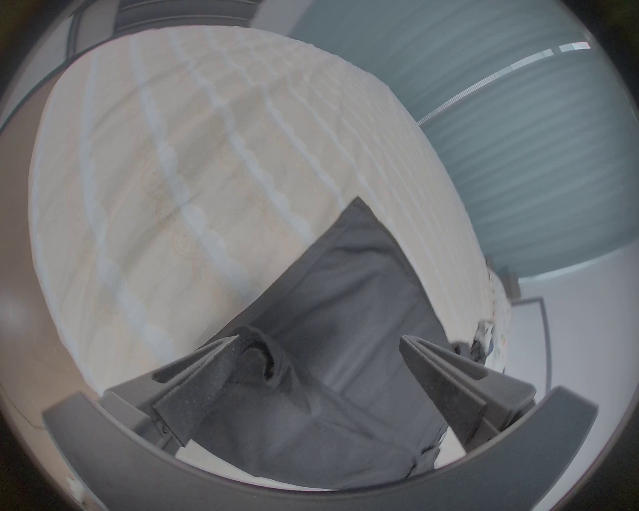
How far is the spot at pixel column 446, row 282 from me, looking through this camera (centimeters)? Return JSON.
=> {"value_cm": 37.3}
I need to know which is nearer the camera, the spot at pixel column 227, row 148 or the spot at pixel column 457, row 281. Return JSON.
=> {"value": "spot at pixel column 227, row 148"}
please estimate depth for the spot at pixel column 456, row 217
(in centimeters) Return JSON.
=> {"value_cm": 63.5}
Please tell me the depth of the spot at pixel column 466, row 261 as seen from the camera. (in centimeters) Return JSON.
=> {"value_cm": 56.7}
